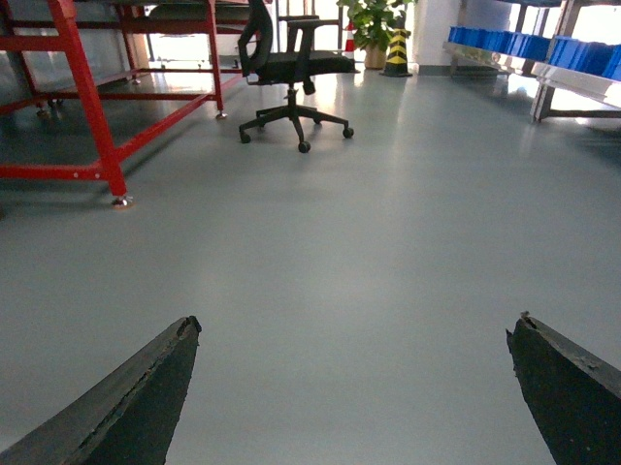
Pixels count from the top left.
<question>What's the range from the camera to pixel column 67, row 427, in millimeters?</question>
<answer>66</answer>
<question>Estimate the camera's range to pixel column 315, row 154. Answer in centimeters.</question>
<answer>203.0</answer>
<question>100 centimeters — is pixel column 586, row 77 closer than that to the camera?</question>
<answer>no</answer>
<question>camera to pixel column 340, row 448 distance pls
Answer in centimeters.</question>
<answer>68.5</answer>
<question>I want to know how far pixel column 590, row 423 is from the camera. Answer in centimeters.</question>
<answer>7.4</answer>
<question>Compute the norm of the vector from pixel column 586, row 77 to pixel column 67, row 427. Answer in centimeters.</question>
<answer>249.5</answer>
